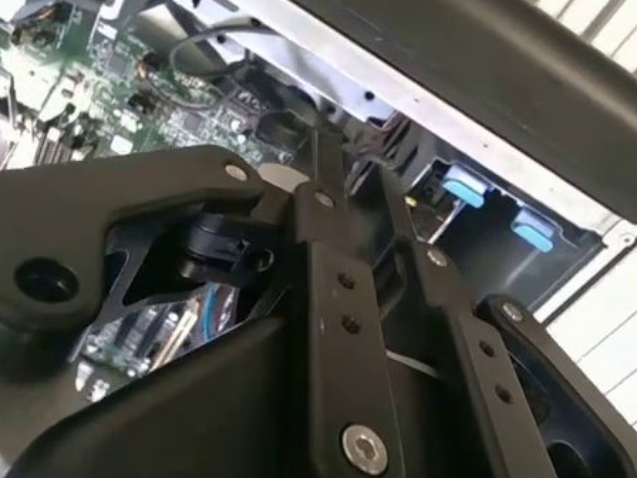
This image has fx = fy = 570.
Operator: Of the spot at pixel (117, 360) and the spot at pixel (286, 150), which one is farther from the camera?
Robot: spot at pixel (117, 360)
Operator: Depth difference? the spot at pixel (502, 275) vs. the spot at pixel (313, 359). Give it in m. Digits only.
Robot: 0.188
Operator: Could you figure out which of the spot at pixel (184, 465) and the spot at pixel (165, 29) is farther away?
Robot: spot at pixel (165, 29)
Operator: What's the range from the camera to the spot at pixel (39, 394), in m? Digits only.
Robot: 0.069
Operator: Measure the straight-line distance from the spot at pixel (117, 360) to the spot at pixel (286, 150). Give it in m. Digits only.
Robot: 0.257
